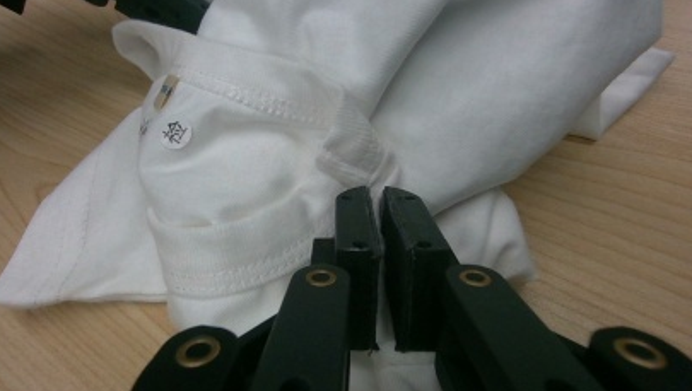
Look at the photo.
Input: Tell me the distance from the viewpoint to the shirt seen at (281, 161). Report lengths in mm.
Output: Approx. 98 mm.
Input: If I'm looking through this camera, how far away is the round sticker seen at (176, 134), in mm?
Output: Approx. 96 mm.
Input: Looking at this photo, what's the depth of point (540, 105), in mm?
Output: Approx. 93 mm.
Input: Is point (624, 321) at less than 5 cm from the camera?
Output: No.
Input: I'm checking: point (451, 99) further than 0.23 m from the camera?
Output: No.
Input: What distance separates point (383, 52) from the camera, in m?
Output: Approx. 0.095 m.
